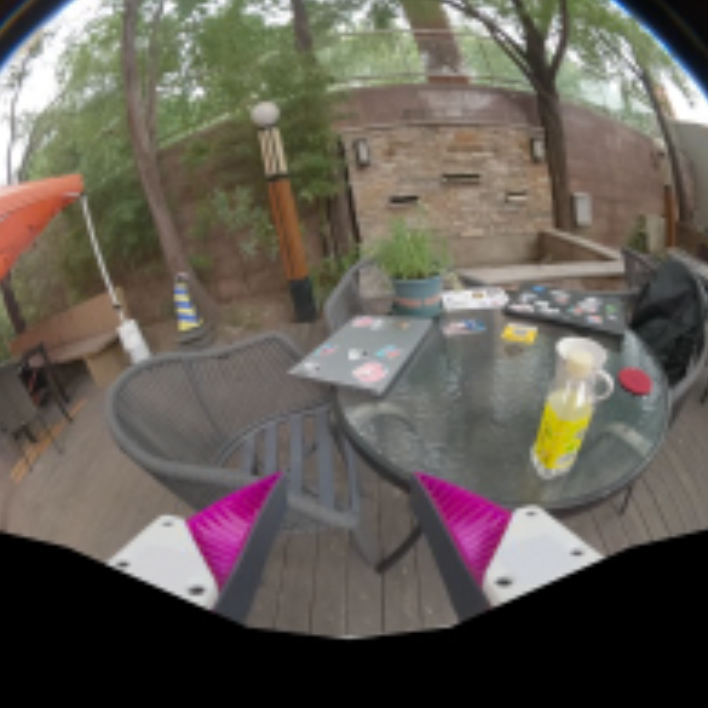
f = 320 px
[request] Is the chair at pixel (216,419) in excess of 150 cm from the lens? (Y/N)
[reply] N
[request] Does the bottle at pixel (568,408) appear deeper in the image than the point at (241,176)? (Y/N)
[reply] N
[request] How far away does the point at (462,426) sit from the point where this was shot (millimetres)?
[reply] 498 mm
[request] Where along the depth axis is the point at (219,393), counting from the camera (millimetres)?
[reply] 1054 mm
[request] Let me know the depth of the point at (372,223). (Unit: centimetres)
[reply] 327.8 cm
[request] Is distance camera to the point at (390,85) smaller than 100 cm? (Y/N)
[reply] N
